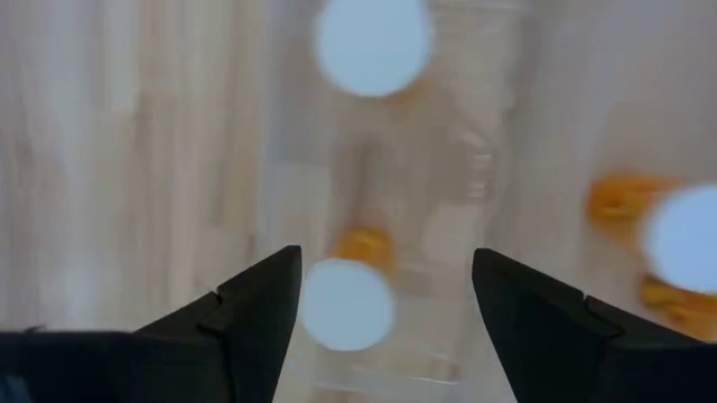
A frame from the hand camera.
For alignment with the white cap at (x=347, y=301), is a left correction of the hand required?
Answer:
yes
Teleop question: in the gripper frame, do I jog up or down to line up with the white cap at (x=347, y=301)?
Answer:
down
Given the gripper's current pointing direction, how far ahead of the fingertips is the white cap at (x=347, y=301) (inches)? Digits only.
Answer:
1.7
